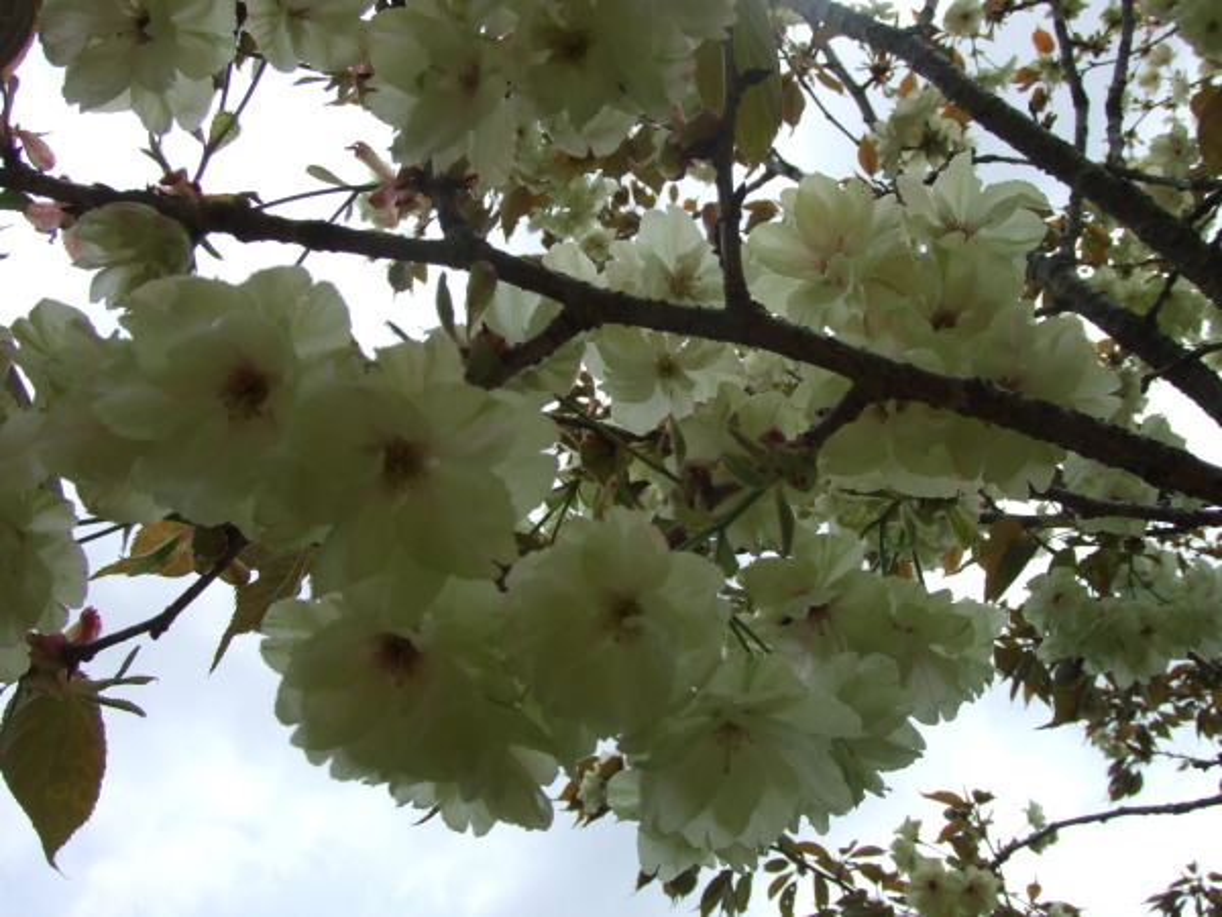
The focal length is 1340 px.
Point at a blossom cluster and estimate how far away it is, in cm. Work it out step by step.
Pixel: (929, 320)
Edge pixels: (823, 178), (1039, 488)
Span in pixels = sqrt((1039 - 823)^2 + (488 - 178)^2) = 378 px
Actual span: about 9.7 cm
Depth = focal length * actual span / span in pixels = 1340 * 9.7 / 378 = 34.4 cm
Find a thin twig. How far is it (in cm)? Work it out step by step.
Pixel: (730, 194)
Edge pixels: (726, 41), (734, 310)
Span in pixels = sqrt((734 - 726)^2 + (310 - 41)^2) = 269 px
Actual span: about 6.4 cm
Depth = focal length * actual span / span in pixels = 1340 * 6.4 / 269 = 31.9 cm
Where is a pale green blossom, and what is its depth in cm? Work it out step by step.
Pixel: (127, 249)
Edge pixels: (70, 251), (190, 245)
Span in pixels = sqrt((190 - 70)^2 + (251 - 245)^2) = 120 px
Actual span: about 2.9 cm
Depth = focal length * actual span / span in pixels = 1340 * 2.9 / 120 = 32.4 cm
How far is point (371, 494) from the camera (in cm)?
27.0
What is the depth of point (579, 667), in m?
0.276
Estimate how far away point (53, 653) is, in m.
0.349
